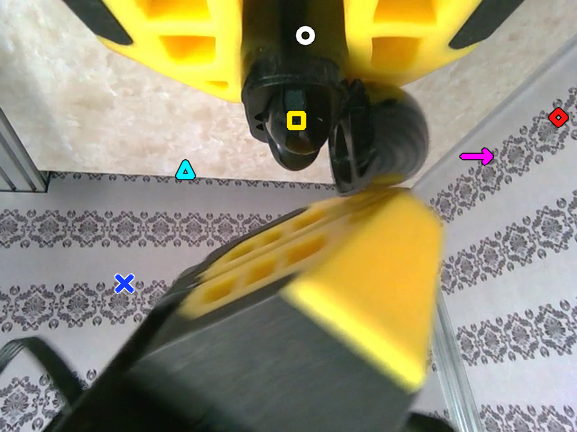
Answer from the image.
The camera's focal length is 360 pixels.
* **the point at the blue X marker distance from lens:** 0.587 m
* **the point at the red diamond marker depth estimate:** 0.511 m
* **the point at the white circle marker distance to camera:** 0.059 m
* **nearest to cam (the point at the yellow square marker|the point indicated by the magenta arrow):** the point at the yellow square marker
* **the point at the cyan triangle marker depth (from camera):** 0.616 m
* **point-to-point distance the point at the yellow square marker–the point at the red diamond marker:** 0.604 m
